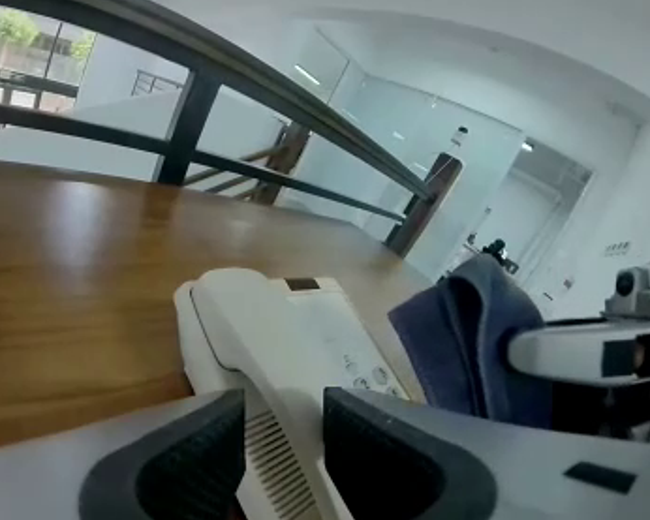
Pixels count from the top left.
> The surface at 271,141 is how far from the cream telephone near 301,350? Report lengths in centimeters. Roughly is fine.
Best guess: 291 cm.
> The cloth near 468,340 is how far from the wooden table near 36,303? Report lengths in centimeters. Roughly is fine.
Best guess: 30 cm.
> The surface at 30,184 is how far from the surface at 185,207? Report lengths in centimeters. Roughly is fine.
Best guess: 24 cm.
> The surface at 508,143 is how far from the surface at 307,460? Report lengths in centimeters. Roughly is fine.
Best guess: 510 cm.
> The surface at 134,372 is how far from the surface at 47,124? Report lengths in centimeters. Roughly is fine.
Best guess: 45 cm.
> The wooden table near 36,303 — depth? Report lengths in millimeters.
The wooden table near 36,303 sits about 150 mm away.
